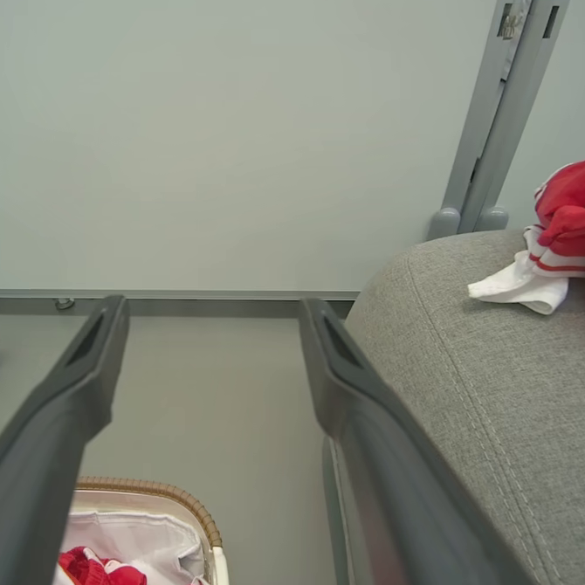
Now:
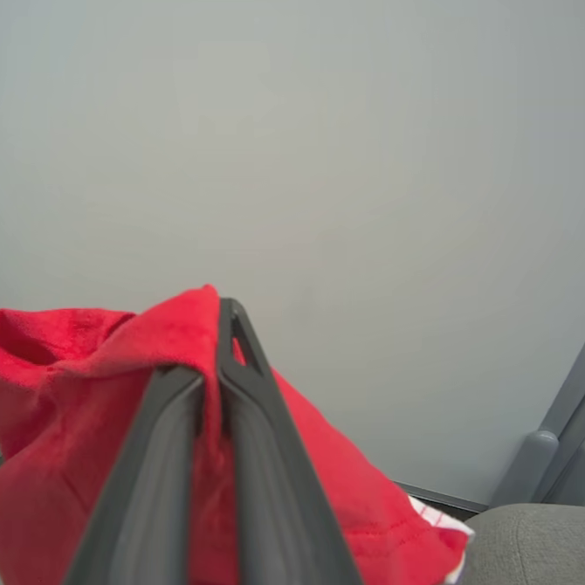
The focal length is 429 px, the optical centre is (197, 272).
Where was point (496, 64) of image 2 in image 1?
out of view
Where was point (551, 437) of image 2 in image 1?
[453, 213]
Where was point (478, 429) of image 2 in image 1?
[390, 221]
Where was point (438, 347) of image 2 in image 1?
[341, 149]
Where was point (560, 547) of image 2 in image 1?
[443, 256]
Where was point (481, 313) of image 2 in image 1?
[372, 106]
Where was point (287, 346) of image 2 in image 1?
[205, 185]
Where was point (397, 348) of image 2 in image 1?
[305, 161]
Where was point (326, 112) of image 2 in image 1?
out of view
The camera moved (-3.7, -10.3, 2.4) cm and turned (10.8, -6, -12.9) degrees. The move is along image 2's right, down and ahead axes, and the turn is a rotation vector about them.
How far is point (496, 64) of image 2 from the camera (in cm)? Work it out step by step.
Match in image 1: out of view, so can't triangulate
Depth by eye: about 43.7 cm
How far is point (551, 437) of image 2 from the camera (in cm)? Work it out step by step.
Match in image 1: (453, 213)
Lens distortion: too large to triangulate
Depth by eye: about 55.3 cm
